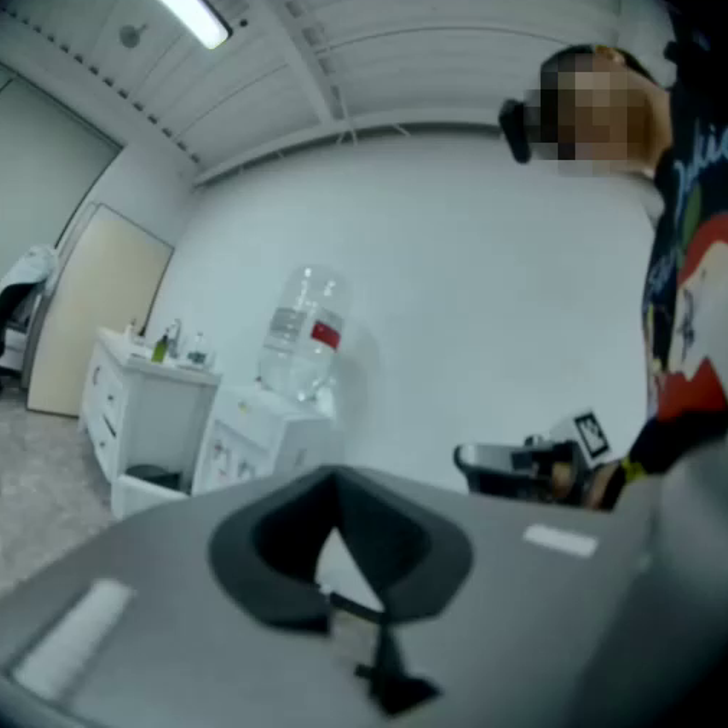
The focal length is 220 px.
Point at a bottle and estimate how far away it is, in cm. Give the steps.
Position in the image: (306, 326)
Opposite edges: (271, 321), (339, 342)
Size in the image = √((339 - 271)² + (342 - 321)²) = 71 px
True size ≈ 22.5 cm
Depth = focal length · true size / size in the image = 220 · 22.5 / 71 = 69.7 cm
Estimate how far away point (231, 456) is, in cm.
57.8
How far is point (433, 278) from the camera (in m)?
0.81
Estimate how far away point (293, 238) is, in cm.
117.2
